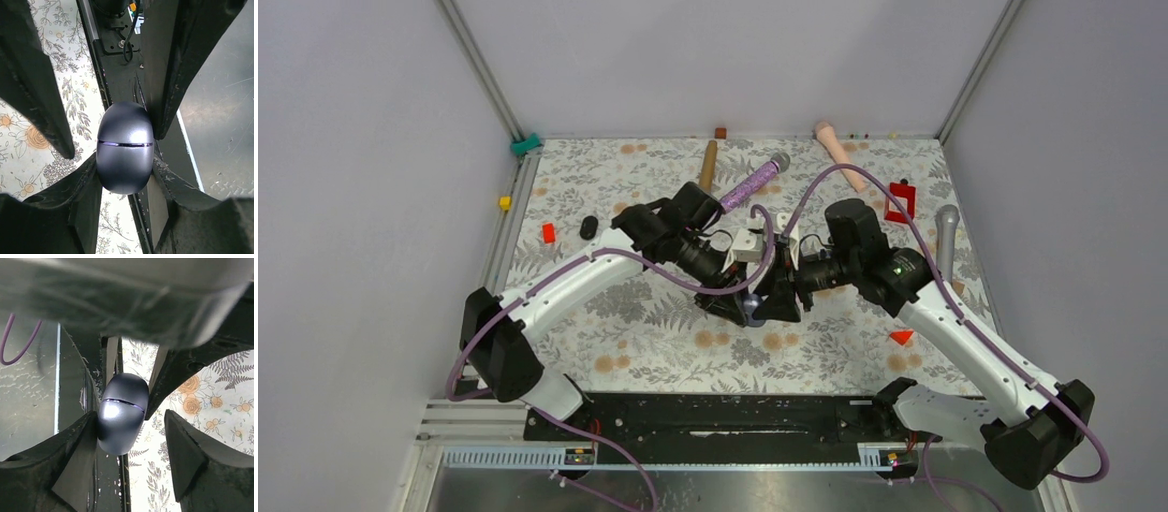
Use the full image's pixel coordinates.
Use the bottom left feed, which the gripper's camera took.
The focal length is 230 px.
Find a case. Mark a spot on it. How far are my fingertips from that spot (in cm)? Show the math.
Where the fingertips would meet: pixel (131, 415), depth ≈ 14.9 cm
Case: pixel (121, 412), depth ≈ 12.9 cm
Ahead = object depth - fingertip depth = 12.9 - 14.9 = -2.0 cm
Right of the fingertips ≈ -0.5 cm
Down from the fingertips ≈ -0.4 cm
Total distance = √(ahead² + right² + down²) = √((-2.0)² + (-0.5)² + (-0.4)²) = 2.1 cm
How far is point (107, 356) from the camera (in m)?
0.12
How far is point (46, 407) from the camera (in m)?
0.46
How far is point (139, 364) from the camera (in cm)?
42.8
